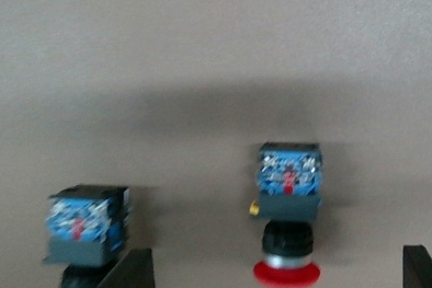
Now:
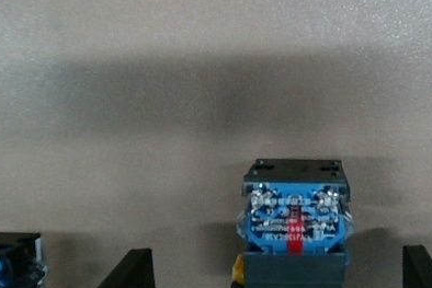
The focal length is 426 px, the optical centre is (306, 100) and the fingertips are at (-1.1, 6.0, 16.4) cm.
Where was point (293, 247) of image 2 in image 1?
[287, 190]
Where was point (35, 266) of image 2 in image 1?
[124, 207]
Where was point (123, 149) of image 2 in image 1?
[181, 135]
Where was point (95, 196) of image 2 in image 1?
[164, 164]
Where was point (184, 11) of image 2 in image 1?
[224, 49]
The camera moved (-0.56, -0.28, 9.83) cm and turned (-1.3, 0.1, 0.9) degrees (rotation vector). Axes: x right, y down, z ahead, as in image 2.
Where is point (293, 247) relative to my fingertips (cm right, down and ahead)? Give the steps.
In image 1: (287, 190)
Lens distortion: small
Corrected for the turn = (287, 190) rotated by (1.3, -0.1, -0.9) degrees = (288, 180)
Disparity in y = 180 - 247 = -67 px
Pixels from centre = 180 - 100 = 80 px
Depth = (focal length * move down - pixels from centre * move ahead) / disparity = (426 * (-0.28) - 80 * 9.83) / (-67) = (-119.28 - 786.4) / (-67) = -905.68 / (-67) = 13.5 cm
Right of the camera = (x - centre x) * depth / focal length = (293 - 306) * 13.5 / 426 = -0.4 cm
Down from the camera = (y - centre y) * depth / focal length = (247 - 100) * 13.5 / 426 = 4.7 cm
From the fingertips = (right, down, depth) - fingertips = (-0.4, 4.7, 13.5) - (-1.1, 6.0, 16.4) = (0.7, -1.3, -2.9) cm
If I closed now, would that point be between the fingertips? maybe
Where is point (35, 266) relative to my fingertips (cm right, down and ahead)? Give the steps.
In image 1: (124, 207)
Lens distortion: small
Corrected for the turn = (124, 207) rotated by (1.3, -0.1, -0.9) degrees = (126, 200)
Disparity in x = 126 - 35 = 91 px
Pixels from centre = 126 - 306 = -180 px
Depth = (focal length * move right - pixels from centre * move ahead) / disparity = (426 * (-0.56) - (-180) * 9.83) / 91 = (-238.56 - (-1769.4)) / 91 = 1530.84 / 91 = 16.8 cm
Right of the camera ≈ -10.8 cm
Down from the camera ≈ 6.7 cm
From the fingertips = (right, down, depth) - fingertips = (-10.8, 6.7, 16.8) - (-1.1, 6.0, 16.4) = (-9.7, 0.7, 0.4) cm
If I closed now, would that point be between the fingertips? no
